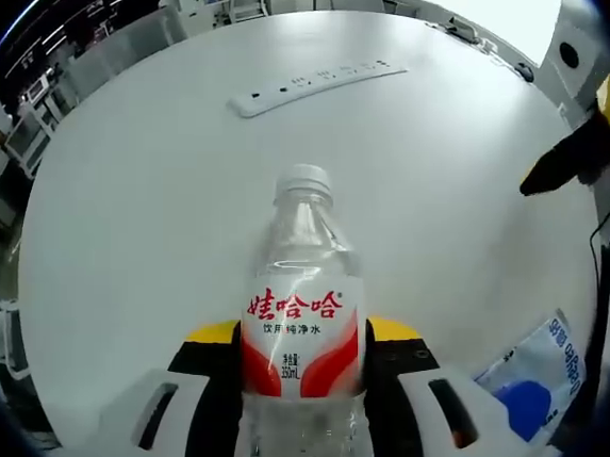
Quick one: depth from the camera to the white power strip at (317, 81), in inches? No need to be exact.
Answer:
9in
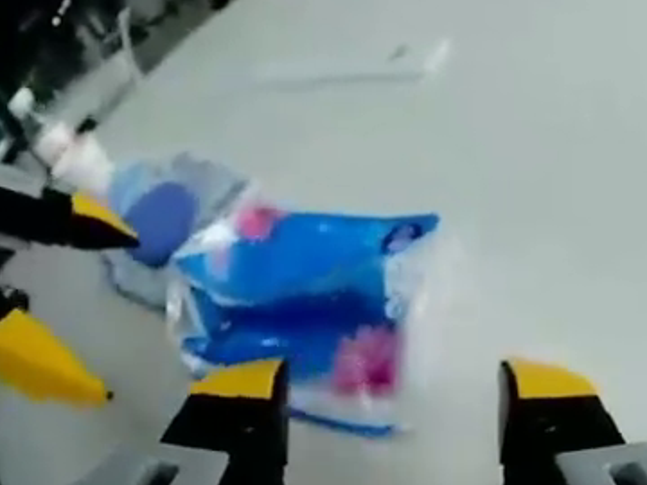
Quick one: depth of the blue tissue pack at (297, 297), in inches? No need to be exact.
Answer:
6in
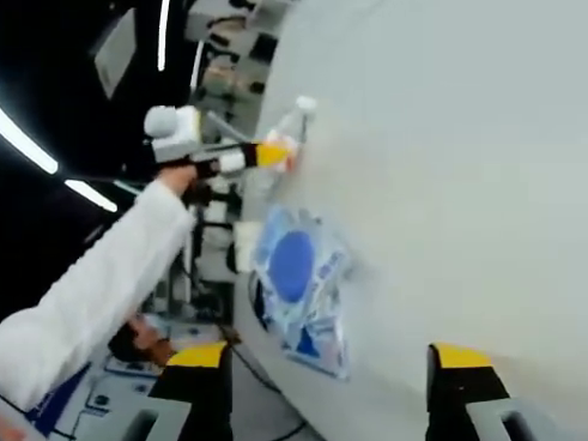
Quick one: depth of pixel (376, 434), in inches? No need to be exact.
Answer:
6in
